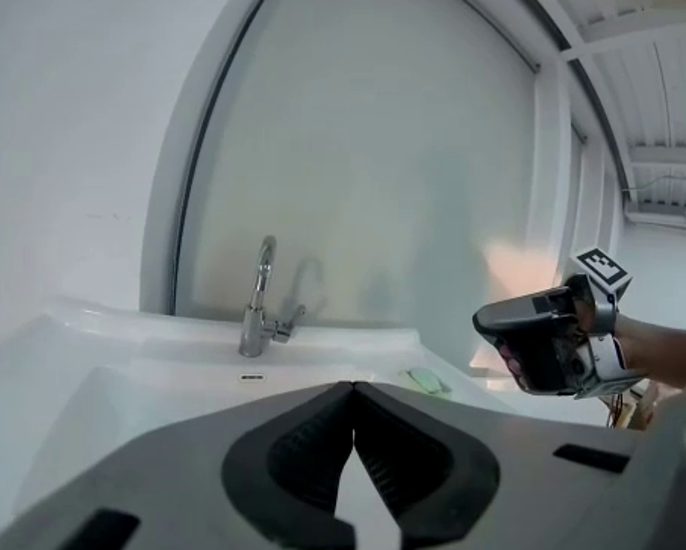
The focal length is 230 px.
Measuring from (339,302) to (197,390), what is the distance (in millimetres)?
468

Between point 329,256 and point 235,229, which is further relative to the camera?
point 329,256

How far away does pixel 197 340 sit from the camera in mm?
439

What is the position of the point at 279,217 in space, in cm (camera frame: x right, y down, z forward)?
(-17.7, -16.0, 61.2)

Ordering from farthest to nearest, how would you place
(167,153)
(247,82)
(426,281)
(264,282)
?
(426,281), (247,82), (167,153), (264,282)

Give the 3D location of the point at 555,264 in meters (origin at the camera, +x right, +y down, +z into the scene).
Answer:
(1.232, -0.057, 1.036)

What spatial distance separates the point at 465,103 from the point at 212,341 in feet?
4.09

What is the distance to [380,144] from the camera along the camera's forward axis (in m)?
0.68

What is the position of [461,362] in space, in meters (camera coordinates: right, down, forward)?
(0.611, 0.461, 1.066)

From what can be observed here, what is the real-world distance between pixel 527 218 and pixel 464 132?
674mm

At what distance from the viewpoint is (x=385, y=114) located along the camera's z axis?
65.9 cm

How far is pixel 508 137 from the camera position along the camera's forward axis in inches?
35.84

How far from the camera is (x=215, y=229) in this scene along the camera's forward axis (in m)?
0.56

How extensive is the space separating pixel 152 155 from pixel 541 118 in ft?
6.18

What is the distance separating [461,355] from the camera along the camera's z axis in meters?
1.05

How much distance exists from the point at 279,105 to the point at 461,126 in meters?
0.73

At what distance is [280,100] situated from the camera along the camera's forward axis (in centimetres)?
54.2

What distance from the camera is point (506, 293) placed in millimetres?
1114

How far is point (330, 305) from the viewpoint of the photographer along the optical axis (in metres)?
0.72

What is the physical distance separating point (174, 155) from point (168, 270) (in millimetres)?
289

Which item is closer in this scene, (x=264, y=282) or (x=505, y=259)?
(x=264, y=282)

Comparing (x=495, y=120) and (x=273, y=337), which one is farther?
(x=495, y=120)

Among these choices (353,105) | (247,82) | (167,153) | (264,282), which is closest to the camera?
(264,282)
